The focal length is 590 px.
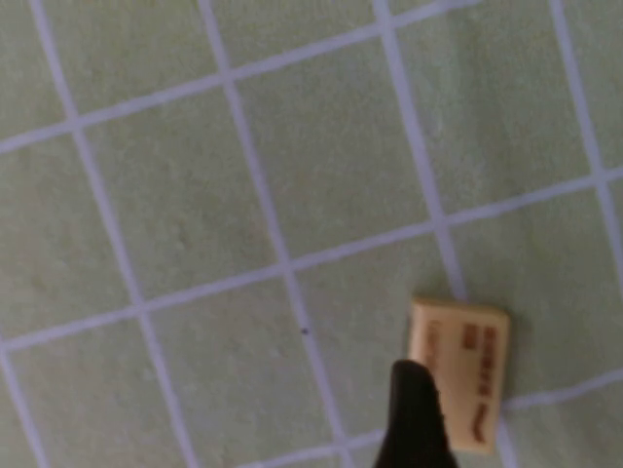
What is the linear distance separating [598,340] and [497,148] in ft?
0.191

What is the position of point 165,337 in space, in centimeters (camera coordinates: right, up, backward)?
(-4.0, -2.5, -16.5)

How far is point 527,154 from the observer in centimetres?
15.5

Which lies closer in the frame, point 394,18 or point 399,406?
point 399,406

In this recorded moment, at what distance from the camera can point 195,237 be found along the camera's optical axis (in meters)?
0.161

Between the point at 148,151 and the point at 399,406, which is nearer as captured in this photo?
the point at 399,406

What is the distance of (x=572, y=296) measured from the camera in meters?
0.159

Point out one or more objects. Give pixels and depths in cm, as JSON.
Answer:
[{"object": "eraser", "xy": [469, 366], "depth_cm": 15.8}]

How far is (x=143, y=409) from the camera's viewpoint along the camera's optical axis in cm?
16.7

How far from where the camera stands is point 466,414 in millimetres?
159

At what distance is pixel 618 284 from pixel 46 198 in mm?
155

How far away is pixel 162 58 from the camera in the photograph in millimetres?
156

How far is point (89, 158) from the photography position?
0.160 metres

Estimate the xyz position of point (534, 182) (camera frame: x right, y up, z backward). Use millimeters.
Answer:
(59, 17, -155)

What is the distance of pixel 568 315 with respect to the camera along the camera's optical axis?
0.160m

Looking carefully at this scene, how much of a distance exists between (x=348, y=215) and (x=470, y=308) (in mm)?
41

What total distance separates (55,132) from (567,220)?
0.138m
